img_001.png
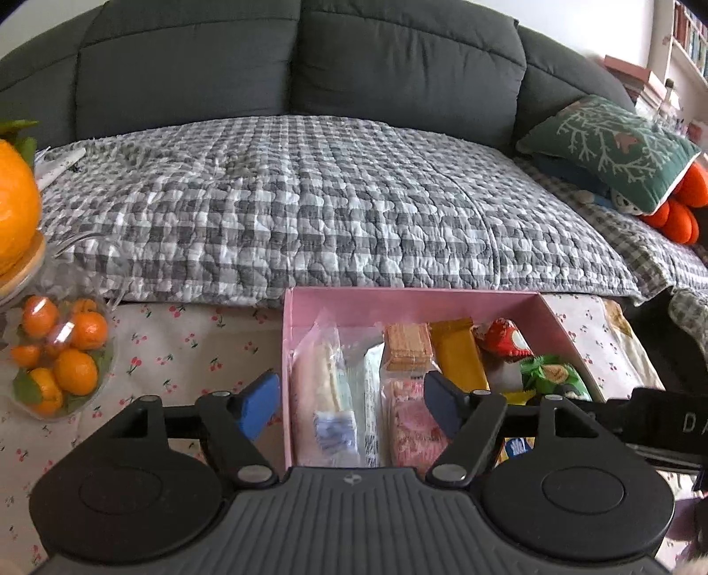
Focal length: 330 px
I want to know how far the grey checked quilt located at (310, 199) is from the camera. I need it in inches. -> The camera is 12.2 in from the grey checked quilt located at (310, 199).
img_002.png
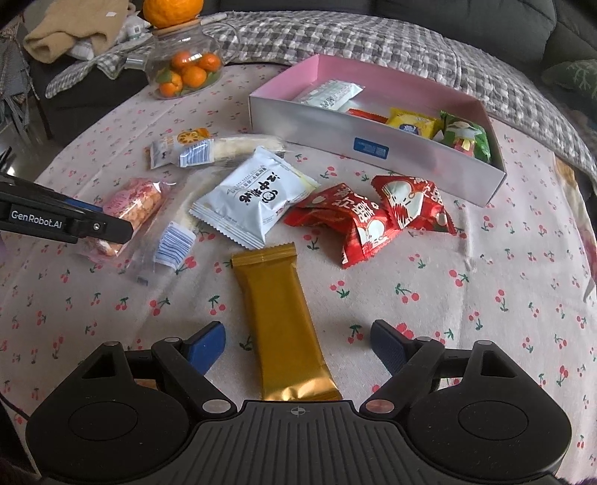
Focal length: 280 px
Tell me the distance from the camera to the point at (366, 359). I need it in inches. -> 5.8 in.
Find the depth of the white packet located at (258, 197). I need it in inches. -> It's roughly 7.3 in from the lens.
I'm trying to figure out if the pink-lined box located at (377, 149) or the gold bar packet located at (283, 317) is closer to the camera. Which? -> The gold bar packet, it seems.
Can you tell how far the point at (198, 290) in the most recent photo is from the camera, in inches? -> Depth: 6.8 in.
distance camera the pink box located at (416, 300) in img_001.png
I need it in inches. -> It's about 10.9 in away.
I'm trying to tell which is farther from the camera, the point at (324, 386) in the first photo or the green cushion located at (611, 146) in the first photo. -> The green cushion located at (611, 146) in the first photo is the farther one.
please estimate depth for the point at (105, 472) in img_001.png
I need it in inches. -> I'd estimate 1.9 in.
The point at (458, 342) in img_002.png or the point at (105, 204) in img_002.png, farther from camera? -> The point at (105, 204) in img_002.png, by depth.
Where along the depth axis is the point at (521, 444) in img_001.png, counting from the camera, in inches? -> I'd estimate 7.5 in.
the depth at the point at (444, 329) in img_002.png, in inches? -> Estimated at 6.1 in.
